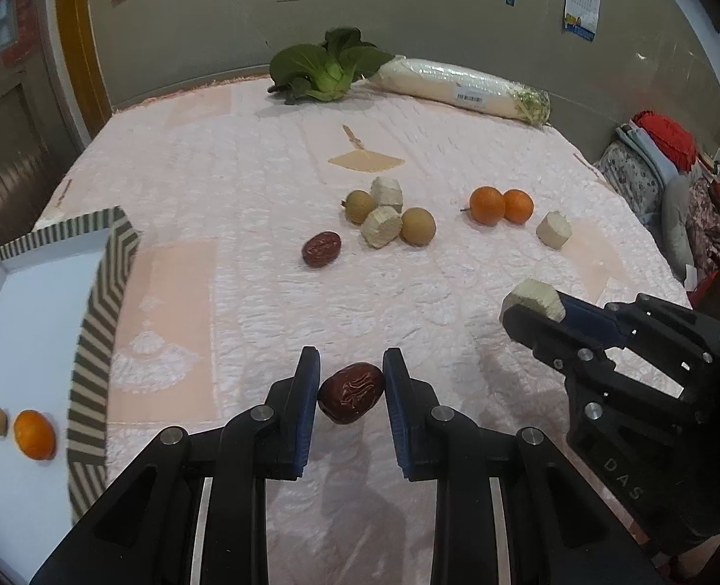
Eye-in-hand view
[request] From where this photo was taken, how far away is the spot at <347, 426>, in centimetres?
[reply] 14.6
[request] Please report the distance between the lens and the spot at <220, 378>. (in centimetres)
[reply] 15.2
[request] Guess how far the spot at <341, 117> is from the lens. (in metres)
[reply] 0.337
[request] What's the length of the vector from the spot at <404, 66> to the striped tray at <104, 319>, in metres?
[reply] 0.479
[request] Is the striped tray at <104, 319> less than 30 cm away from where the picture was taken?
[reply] yep
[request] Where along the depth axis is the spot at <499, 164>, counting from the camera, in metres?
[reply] 0.310
